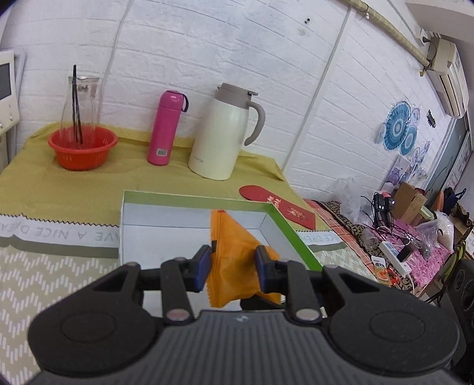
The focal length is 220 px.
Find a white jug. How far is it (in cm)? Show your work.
Pixel: (219, 139)
Endpoints: (202, 122), (250, 143)
Size in pixels = √((250 − 202)² + (143 − 122)²) = 52 px
True size ≈ 14.1 cm
Distance = focal length × true size ÷ size in pixels = 220 × 14.1 ÷ 52 = 59.7 cm
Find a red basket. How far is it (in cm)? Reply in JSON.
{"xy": [84, 159], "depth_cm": 37.9}
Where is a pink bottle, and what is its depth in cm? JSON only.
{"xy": [170, 107], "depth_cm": 49.4}
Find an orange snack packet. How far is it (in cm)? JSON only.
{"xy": [233, 278], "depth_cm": 13.5}
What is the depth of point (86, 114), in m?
0.376
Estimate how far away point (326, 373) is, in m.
0.036
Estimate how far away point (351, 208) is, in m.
0.902
